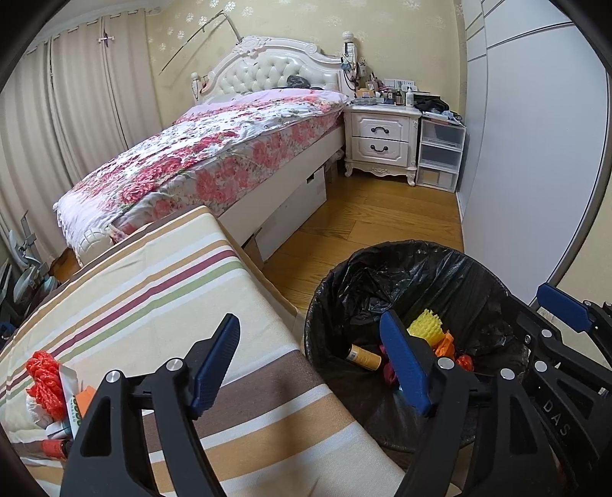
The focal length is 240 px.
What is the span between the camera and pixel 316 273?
3.530ft

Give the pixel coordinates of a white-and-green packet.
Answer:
[70, 397]

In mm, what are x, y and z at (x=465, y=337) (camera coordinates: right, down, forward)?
(226, 116, 271)

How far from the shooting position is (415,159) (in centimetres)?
145.8

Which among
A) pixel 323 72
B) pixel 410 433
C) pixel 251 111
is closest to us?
pixel 410 433

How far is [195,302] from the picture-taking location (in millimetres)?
185

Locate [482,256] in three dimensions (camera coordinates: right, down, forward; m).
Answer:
(0.689, -0.003, 0.752)

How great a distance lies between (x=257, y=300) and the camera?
0.596 feet

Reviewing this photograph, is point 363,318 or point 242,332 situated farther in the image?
point 363,318

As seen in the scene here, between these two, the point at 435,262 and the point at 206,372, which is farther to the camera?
the point at 435,262

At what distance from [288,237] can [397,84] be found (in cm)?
154.2

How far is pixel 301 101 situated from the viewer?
1.186m

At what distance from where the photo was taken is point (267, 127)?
85.0 cm

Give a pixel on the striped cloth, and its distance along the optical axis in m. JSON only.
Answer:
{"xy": [172, 290], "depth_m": 0.197}

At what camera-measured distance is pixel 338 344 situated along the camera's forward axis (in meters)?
0.281

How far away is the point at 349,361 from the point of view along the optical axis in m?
0.279

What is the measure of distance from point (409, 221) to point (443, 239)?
0.229 m

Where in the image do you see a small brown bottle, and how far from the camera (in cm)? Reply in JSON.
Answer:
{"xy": [363, 356], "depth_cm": 28.2}

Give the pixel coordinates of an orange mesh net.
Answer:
(44,378)

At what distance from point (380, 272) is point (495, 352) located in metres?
0.201

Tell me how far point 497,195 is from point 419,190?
3.010 ft
